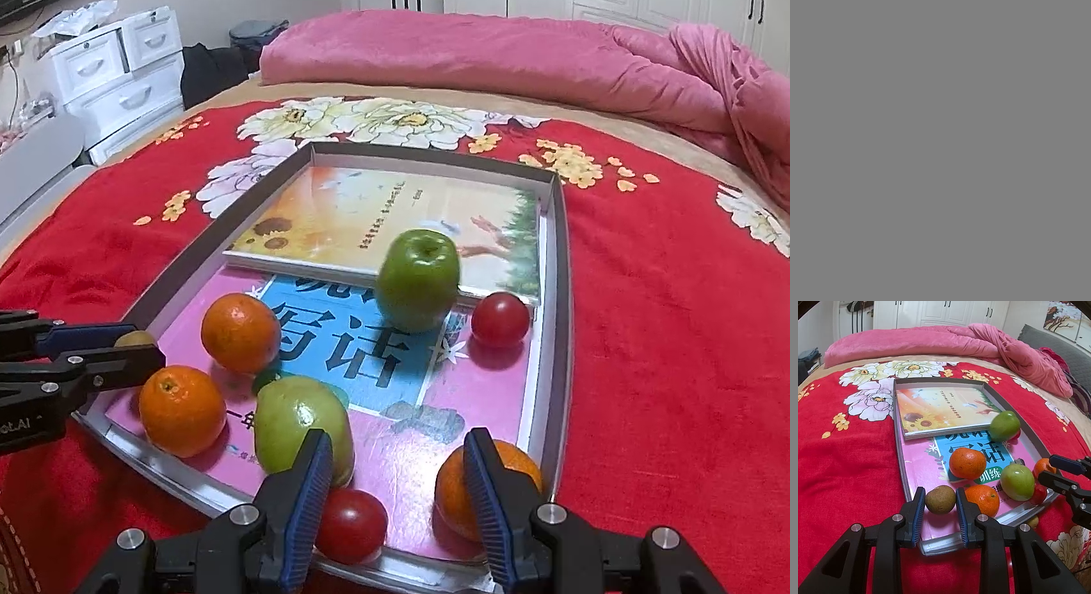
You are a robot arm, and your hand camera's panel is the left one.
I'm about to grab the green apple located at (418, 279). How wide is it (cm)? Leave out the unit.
3.7

